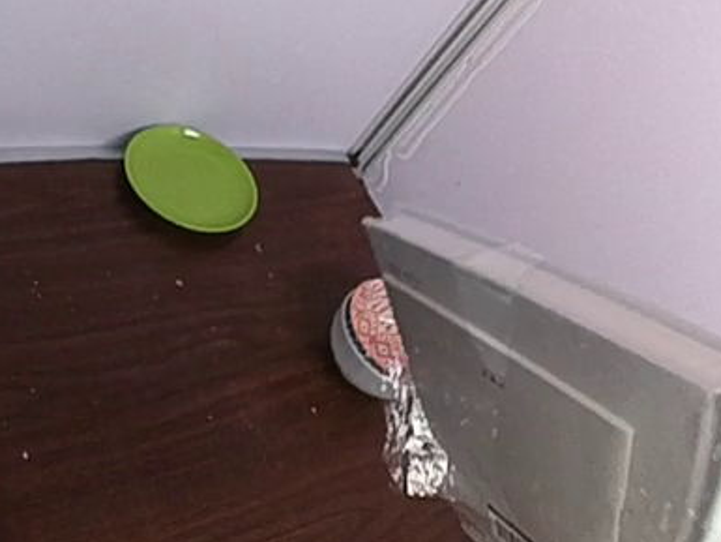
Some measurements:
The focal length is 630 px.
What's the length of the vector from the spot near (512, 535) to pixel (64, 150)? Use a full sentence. Measured in 3D, the distance from the spot near (512, 535) to pixel (64, 150) is 55.3 cm.
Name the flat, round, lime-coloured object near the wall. a plate
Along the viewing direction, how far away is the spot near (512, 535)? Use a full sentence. From the lens, the spot near (512, 535) is about 24.0 cm away.
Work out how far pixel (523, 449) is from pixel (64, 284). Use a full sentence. The distance separating pixel (523, 449) and pixel (64, 284) is roughly 43.5 cm.
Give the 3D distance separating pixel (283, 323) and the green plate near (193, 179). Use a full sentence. From pixel (283, 323) to the green plate near (193, 179) it is 18.7 cm.
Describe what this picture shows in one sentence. A green plate and a partly hidden bowl with a red pattern inside sit on a dark wooden surface by pale walls, with crumpled foil and a large grey object on the right.
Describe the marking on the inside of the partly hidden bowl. a red and white pattern
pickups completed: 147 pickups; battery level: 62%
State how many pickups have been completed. 147 pickups
